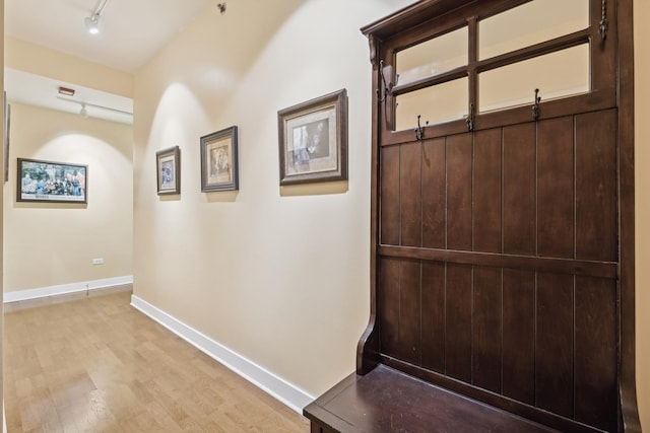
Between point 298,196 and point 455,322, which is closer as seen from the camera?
point 455,322

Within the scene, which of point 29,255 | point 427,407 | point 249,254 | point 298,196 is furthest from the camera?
point 29,255

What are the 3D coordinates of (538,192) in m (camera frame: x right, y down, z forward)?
(0.70, -0.08, 0.99)

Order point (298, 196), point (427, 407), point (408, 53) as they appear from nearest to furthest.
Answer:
point (427, 407)
point (408, 53)
point (298, 196)

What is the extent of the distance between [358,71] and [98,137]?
517cm

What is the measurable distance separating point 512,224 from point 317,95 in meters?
1.25

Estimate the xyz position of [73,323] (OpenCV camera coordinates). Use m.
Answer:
(-2.82, 1.21, 3.37)

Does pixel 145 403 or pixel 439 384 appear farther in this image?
pixel 145 403

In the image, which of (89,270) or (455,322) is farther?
(89,270)

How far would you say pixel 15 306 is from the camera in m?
3.96

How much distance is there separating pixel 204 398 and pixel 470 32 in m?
2.52

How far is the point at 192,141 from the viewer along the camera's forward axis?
289 cm

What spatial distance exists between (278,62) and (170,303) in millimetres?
2725

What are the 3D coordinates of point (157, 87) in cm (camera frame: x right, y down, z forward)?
(-189, -146, 340)

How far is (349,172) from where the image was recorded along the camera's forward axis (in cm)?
162

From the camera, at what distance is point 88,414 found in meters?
1.87

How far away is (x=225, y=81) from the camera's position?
245 cm

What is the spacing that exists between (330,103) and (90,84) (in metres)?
3.54

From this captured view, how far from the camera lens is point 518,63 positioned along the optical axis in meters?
1.05

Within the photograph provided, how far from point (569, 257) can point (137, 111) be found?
15.0 feet

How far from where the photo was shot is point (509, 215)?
1.04m

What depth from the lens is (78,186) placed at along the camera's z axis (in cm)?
471

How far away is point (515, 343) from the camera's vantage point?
3.36 feet
